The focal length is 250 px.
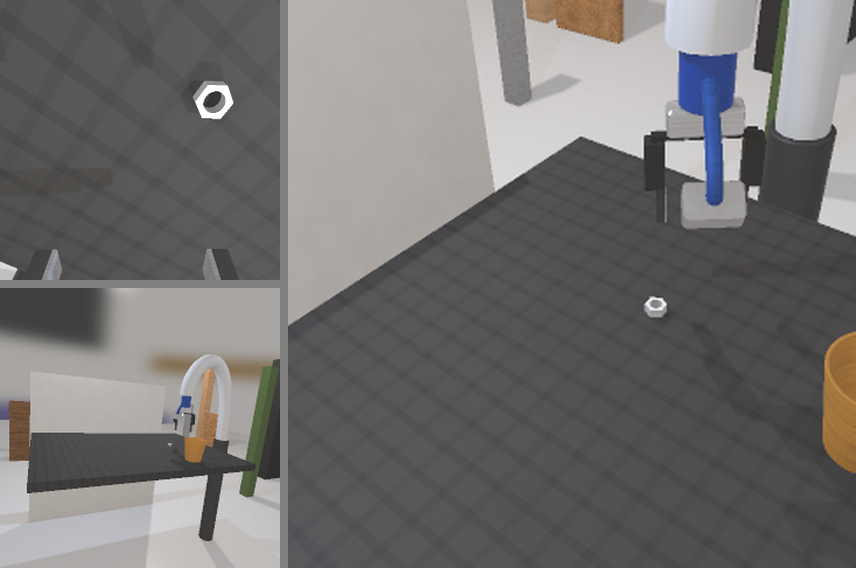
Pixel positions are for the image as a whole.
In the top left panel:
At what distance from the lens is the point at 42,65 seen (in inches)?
6.03

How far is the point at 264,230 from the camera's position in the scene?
20.5cm

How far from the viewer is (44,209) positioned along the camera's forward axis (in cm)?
19.9

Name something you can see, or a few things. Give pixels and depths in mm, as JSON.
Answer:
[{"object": "nut", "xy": [217, 108], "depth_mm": 156}]

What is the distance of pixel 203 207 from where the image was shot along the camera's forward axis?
195 mm

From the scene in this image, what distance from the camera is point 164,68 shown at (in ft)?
0.499
